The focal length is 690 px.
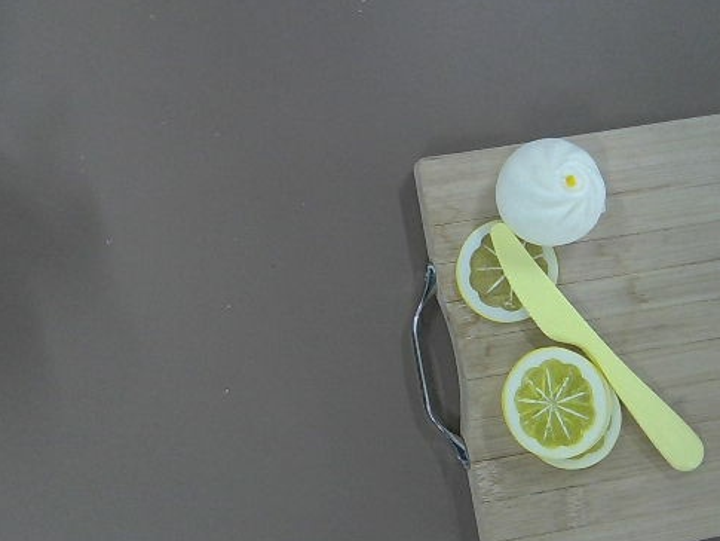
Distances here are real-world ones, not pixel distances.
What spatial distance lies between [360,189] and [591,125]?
0.147 metres

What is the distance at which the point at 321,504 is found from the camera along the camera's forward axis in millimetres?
384

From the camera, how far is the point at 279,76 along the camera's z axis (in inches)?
16.05

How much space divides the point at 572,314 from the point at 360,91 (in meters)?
0.177

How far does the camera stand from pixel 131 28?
0.402m

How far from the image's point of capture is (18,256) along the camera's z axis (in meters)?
0.382

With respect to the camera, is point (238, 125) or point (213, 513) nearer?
point (213, 513)

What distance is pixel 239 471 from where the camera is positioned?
381mm

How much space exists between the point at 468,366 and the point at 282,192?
0.144 m

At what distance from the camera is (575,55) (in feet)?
1.403

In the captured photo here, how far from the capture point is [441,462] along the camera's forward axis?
39.3 cm

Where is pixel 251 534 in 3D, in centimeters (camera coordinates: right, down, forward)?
(-6.0, 14.5, 37.8)

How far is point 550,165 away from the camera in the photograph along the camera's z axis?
14.46 inches

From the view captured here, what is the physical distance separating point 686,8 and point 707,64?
1.50 inches

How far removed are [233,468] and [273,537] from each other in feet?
0.141

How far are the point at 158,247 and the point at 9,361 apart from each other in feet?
0.336

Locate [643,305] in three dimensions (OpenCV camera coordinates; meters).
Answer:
(0.162, 0.020, 0.403)

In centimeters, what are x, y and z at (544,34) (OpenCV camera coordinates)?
(11.3, -14.4, 42.7)

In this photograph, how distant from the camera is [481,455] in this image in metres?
0.380
